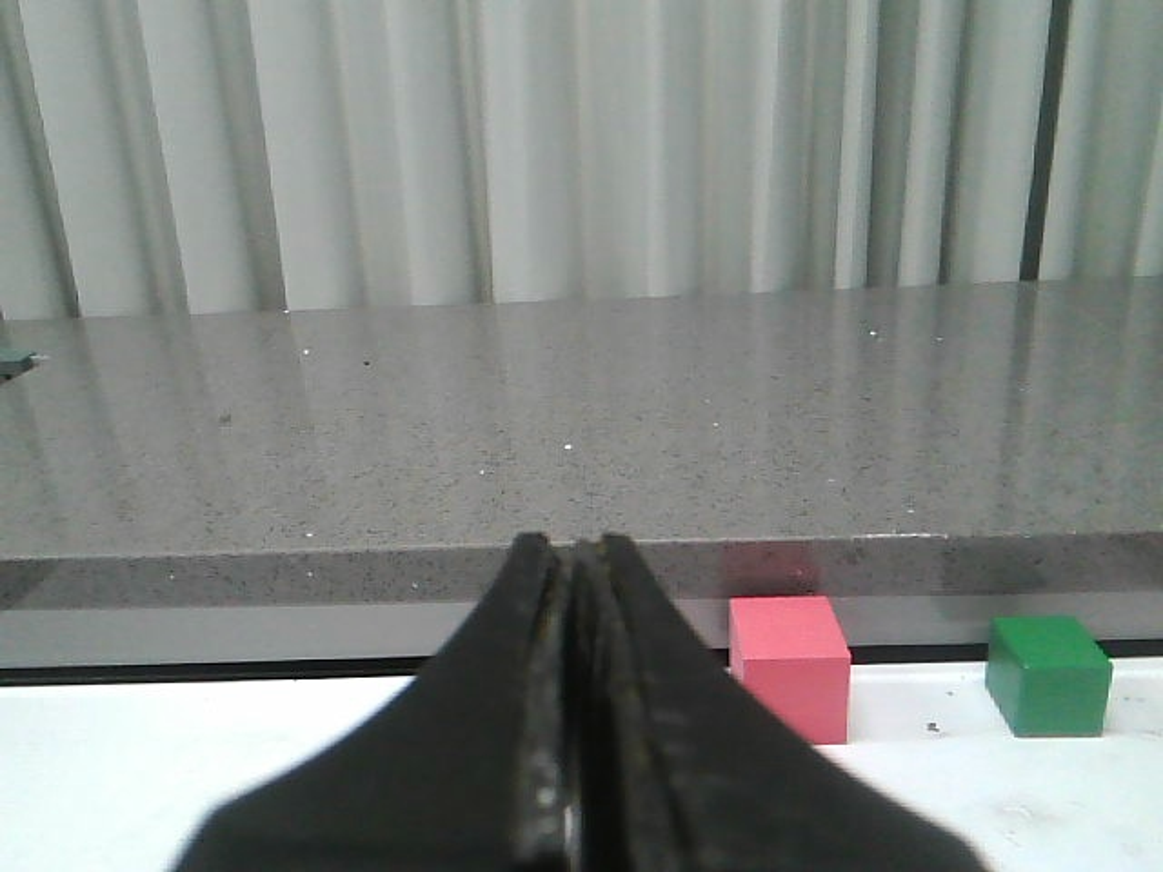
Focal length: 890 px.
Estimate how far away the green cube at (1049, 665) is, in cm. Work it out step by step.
Real size ≈ 6.6 cm
Edges: (1049, 616), (1049, 734)
Size in pixels = 734 - 616 = 118 px
Distance from the camera = focal length * real size / size in pixels = 890 * 6.6 / 118 = 49.8 cm
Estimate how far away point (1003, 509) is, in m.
0.575
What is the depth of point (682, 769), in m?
0.069
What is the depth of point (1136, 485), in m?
0.596
